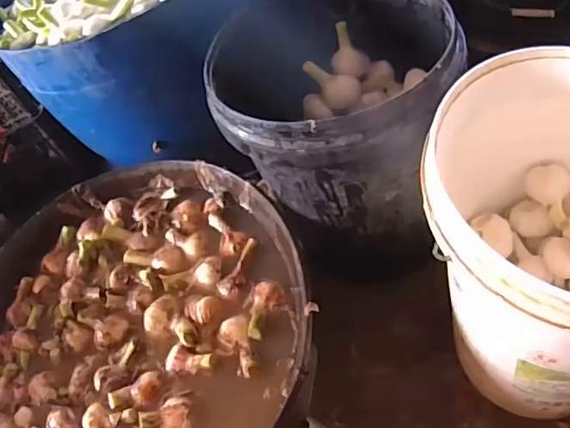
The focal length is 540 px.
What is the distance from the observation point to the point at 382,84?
2.544ft

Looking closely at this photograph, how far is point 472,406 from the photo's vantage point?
67.2 centimetres

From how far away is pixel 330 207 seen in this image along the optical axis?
0.655 metres

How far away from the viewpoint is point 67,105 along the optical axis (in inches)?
33.14

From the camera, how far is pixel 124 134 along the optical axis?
857 millimetres

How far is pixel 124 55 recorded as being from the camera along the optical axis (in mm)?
740

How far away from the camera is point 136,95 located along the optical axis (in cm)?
79.4

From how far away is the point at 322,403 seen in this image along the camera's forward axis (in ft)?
2.416

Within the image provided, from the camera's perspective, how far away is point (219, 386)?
0.647m

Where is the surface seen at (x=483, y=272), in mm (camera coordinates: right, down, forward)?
(160, 43, 411)
